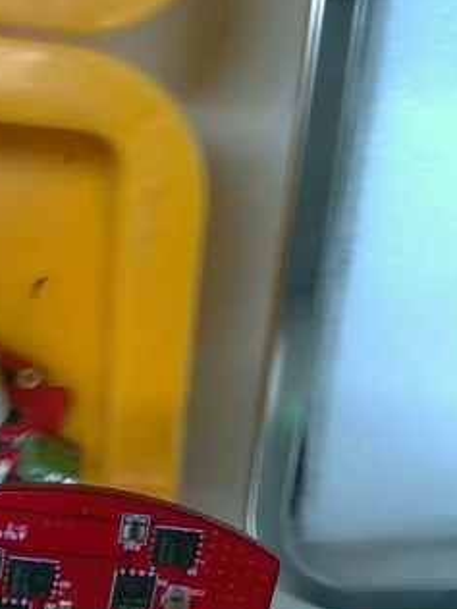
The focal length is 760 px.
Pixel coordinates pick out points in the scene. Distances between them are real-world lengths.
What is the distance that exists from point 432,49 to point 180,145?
0.101 metres

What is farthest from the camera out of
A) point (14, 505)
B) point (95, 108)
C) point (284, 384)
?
point (284, 384)

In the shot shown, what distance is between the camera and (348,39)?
8.16 inches

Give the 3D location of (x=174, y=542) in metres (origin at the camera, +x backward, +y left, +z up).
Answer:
(-0.109, 0.008, -0.035)

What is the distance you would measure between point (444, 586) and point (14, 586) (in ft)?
0.590

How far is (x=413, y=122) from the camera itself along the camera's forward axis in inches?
8.75

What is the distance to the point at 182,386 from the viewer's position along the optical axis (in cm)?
17.1

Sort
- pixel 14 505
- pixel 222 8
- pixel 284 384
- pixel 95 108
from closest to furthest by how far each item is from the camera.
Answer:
pixel 14 505 < pixel 95 108 < pixel 222 8 < pixel 284 384

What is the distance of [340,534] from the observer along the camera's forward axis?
0.255 m

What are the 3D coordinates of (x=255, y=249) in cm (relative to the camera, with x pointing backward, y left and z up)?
(-23.0, -0.8, 1.6)

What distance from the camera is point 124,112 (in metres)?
0.152

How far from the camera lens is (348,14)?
0.206 metres

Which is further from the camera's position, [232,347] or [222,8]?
[232,347]

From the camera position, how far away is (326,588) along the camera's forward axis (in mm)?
246

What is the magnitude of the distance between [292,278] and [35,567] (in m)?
0.133

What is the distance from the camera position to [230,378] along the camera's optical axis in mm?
240

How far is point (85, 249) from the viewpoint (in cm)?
22.3

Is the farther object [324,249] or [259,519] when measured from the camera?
[259,519]

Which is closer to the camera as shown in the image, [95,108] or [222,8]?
[95,108]

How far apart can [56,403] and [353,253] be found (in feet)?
0.330

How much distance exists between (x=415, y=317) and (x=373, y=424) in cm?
3.8

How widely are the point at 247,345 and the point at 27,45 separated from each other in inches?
4.65

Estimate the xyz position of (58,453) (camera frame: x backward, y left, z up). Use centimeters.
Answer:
(-23.1, 5.2, -4.6)
